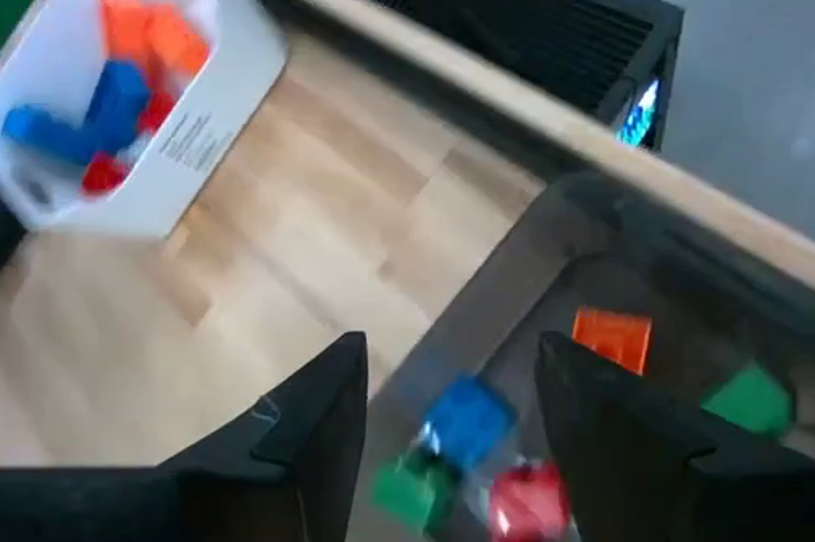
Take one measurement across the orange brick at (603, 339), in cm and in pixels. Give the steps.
True span ≈ 3.2 cm
Opposite edges: (573, 334), (648, 347)
Span in pixels = √((648 − 573)² + (347 − 334)²) = 76 px
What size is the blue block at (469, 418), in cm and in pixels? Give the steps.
True span ≈ 4.0 cm
Opposite edges: (439, 454), (492, 392)
Span in pixels = √((492 − 439)² + (454 − 392)²) = 82 px
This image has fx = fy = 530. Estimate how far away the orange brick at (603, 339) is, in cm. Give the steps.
Depth = focal length × true span ÷ span in pixels = 530 × 3.2 ÷ 76 = 22.3 cm
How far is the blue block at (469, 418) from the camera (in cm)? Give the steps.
Depth = focal length × true span ÷ span in pixels = 530 × 4.0 ÷ 82 = 25.9 cm
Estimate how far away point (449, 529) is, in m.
0.265
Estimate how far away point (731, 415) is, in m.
0.201
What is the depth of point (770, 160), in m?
0.998
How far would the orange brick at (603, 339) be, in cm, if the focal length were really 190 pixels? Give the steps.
Depth = focal length × true span ÷ span in pixels = 190 × 3.2 ÷ 76 = 8.0 cm
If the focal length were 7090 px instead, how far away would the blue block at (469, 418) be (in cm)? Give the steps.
Depth = focal length × true span ÷ span in pixels = 7090 × 4.0 ÷ 82 = 345.9 cm
